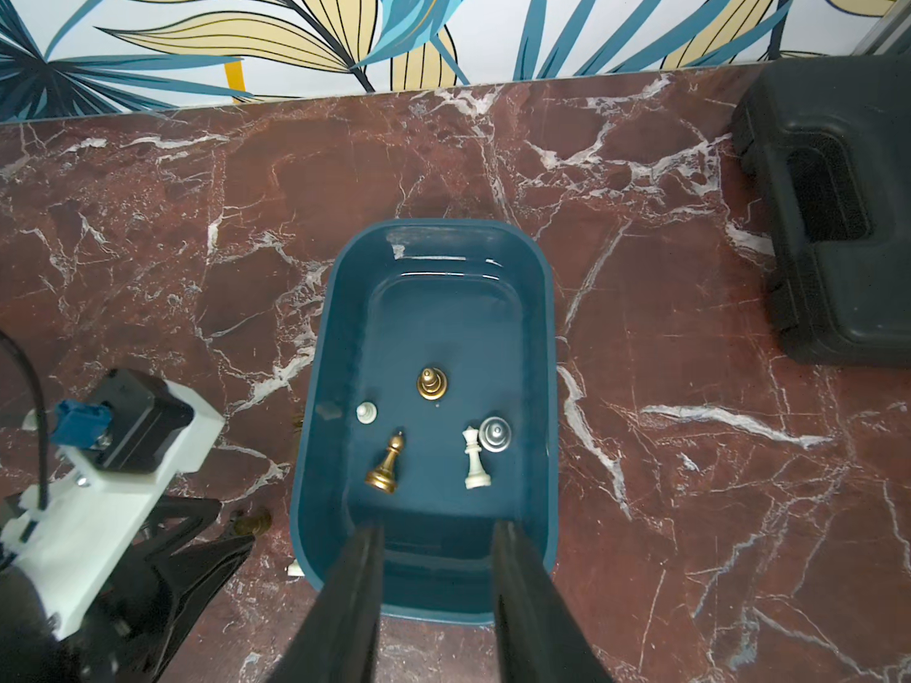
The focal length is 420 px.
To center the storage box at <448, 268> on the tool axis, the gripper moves 1 cm right and 5 cm down.
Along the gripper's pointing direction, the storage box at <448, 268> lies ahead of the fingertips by 28 cm.
